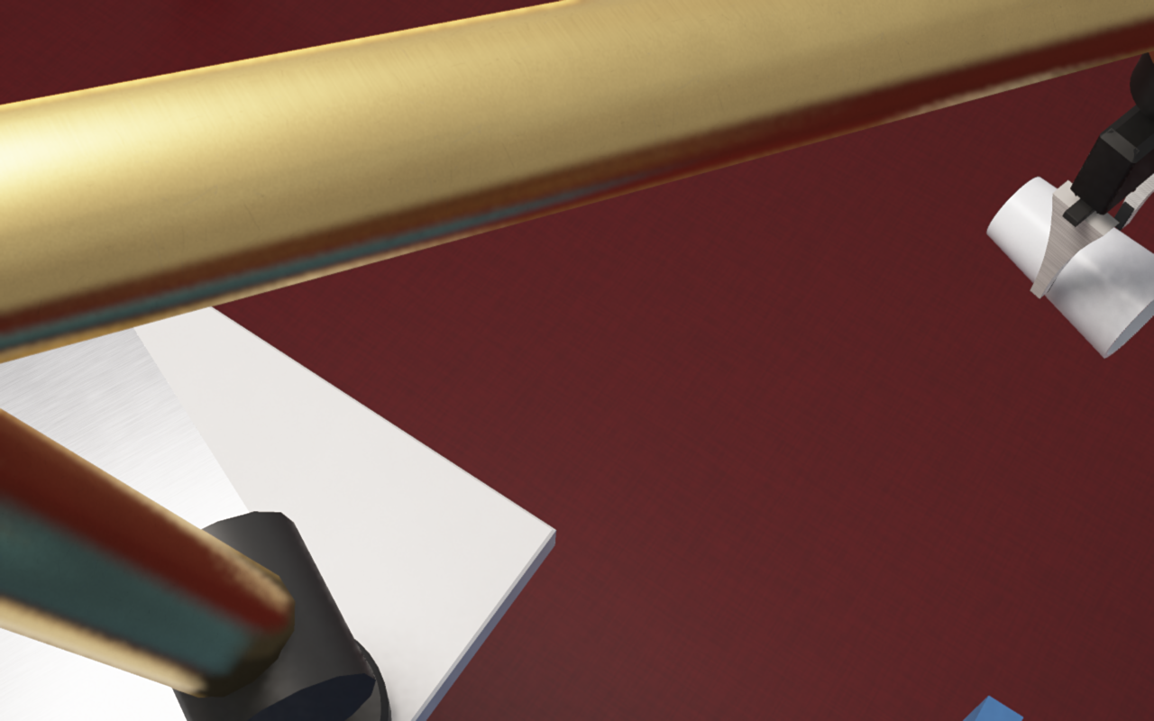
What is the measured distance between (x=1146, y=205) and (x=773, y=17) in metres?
1.752

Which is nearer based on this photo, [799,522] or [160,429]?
[160,429]

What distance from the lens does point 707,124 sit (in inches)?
18.80

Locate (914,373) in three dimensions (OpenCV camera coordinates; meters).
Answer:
(0.440, 0.017, 1.930)

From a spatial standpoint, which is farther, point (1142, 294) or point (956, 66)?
point (1142, 294)

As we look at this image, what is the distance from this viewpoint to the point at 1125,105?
2160mm

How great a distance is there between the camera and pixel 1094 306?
2.913 ft

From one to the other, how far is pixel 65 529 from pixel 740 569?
53.75 inches

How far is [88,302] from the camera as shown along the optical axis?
15.01 inches

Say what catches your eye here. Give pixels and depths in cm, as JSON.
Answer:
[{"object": "cup", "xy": [1089, 278], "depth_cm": 88.8}]

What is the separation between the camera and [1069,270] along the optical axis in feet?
2.936

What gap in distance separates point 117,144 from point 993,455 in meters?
1.641

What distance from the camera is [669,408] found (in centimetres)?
189.0

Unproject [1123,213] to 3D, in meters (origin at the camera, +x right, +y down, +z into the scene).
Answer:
(0.337, -0.091, 0.913)

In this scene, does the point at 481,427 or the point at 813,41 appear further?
the point at 481,427

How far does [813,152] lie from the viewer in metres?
2.094

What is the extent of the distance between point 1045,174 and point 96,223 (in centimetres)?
190.4

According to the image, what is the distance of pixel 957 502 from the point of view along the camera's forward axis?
1.844m
